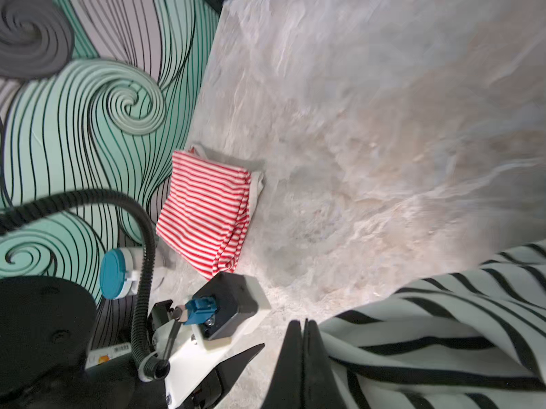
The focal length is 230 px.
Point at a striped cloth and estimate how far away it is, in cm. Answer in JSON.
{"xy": [209, 206], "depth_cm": 39.3}
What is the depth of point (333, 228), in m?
0.297
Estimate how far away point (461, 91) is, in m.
0.241
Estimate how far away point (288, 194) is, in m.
0.340
